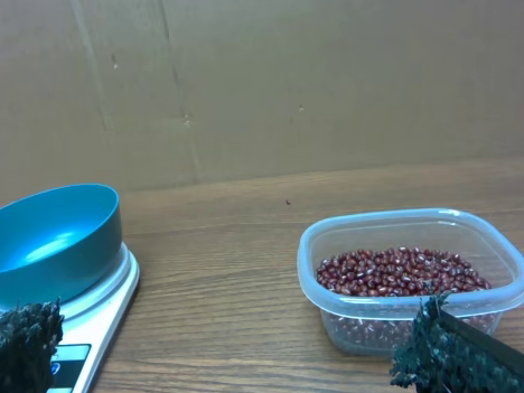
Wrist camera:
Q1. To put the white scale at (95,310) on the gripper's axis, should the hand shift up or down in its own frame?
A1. down

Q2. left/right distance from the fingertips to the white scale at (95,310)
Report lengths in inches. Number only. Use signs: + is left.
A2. +5.5

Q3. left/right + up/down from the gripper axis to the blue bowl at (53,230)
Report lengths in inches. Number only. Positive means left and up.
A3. +8.9, -6.1

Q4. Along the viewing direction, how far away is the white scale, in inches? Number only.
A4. 13.8

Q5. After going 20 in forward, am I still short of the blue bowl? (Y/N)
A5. N

